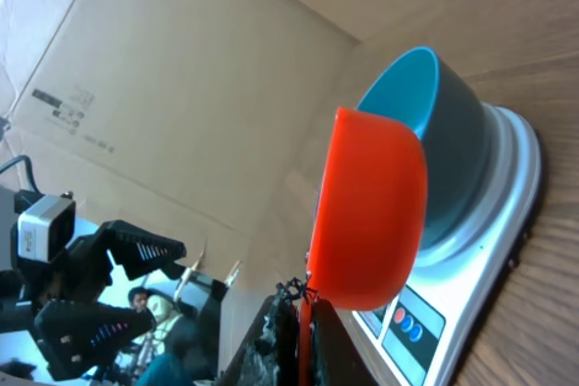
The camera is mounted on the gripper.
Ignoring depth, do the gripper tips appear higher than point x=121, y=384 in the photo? Yes.
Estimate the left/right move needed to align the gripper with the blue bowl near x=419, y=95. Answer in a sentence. I'd say 95mm to the right.
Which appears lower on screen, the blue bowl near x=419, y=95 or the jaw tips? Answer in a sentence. In the photo, the jaw tips appear lower than the blue bowl near x=419, y=95.
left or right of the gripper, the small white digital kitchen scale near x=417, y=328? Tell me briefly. Right.
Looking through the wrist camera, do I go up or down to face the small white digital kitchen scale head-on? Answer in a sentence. Shift down.
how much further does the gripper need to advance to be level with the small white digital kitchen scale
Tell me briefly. Estimated 144mm.
